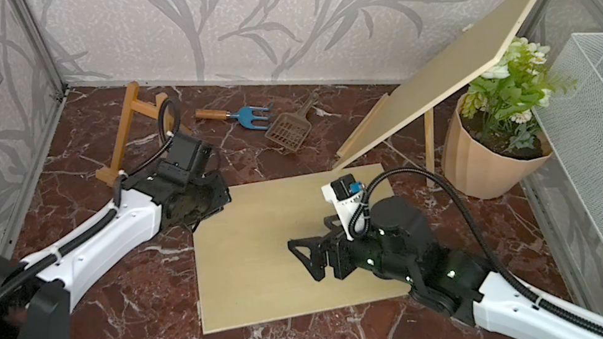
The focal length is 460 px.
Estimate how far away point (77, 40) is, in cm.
115.4
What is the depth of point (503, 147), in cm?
95.5
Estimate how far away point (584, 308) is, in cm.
89.3
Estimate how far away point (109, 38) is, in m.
1.156
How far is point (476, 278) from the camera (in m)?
0.560
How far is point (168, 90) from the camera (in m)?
1.222
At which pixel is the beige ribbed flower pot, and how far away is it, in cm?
(485, 155), 86.9 cm
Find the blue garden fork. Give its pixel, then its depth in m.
(246, 115), 1.160 m
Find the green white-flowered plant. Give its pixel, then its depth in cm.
(509, 97), 84.0 cm
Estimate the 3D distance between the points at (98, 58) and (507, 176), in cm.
101.1
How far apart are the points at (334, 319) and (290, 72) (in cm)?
64.6
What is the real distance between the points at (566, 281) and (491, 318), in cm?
51.0
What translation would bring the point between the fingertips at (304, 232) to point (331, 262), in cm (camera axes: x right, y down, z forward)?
3.1, 2.5, -8.7
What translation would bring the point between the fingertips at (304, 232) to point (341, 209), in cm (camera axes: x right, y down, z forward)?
4.7, -5.4, -8.0
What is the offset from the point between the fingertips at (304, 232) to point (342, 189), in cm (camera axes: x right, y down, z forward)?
4.5, -8.6, -9.6
